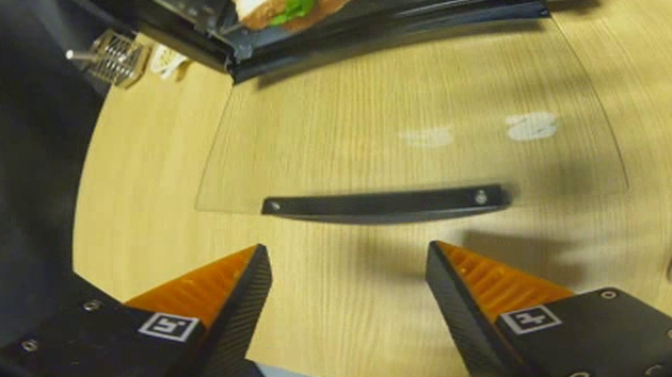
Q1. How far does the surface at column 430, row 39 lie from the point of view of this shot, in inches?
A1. The depth is 9.4 inches.

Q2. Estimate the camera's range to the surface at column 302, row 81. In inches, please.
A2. The depth is 12.2 inches.

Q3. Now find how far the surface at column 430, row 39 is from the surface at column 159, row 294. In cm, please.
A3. About 25.6 centimetres apart.

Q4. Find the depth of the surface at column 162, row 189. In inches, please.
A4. The surface at column 162, row 189 sits about 16.4 inches away.

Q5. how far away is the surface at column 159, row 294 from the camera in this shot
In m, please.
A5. Around 0.104 metres.

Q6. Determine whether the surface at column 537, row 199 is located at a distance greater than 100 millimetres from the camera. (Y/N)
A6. Y.

